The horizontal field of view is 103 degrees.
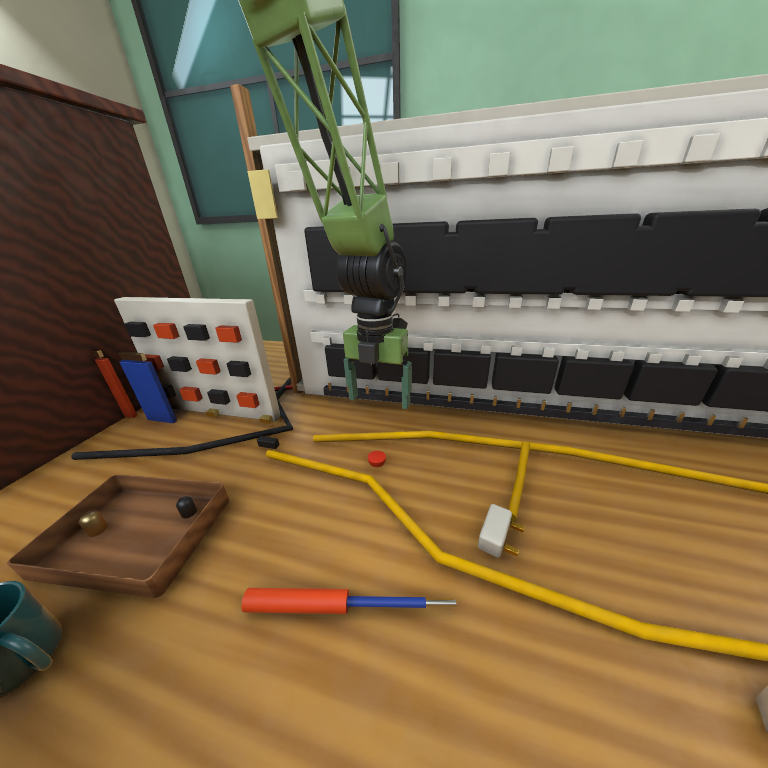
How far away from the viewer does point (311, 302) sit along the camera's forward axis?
2.603 feet

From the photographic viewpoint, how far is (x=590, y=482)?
594mm

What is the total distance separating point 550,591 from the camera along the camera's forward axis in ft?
1.350

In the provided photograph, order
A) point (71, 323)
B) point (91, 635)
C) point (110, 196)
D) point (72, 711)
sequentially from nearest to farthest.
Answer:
point (72, 711)
point (91, 635)
point (71, 323)
point (110, 196)

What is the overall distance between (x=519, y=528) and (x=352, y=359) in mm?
405

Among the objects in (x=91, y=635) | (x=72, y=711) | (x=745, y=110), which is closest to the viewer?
(x=72, y=711)

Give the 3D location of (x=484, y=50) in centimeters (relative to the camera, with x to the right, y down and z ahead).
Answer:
(44.1, -146.2, 133.4)

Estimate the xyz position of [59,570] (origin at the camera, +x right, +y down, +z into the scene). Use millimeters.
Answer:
(-463, 266, 434)

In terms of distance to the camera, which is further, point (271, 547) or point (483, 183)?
point (483, 183)

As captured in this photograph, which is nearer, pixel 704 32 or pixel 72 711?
pixel 72 711

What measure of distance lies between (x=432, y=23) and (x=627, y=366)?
171.6 centimetres

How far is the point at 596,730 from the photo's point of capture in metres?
0.310

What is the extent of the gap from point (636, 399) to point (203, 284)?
2564 mm

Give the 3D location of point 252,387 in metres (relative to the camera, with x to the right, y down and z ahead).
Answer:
(-0.337, 0.009, 0.781)

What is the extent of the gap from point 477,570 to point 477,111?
764mm

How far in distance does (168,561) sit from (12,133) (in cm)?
89.5

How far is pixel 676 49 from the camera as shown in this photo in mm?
1206

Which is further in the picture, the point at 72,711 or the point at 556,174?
the point at 556,174

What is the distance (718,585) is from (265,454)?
2.626ft

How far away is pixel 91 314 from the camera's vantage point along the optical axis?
76.9 cm

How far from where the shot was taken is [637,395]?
2.191 feet

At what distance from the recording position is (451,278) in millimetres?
644

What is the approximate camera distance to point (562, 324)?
67.3cm
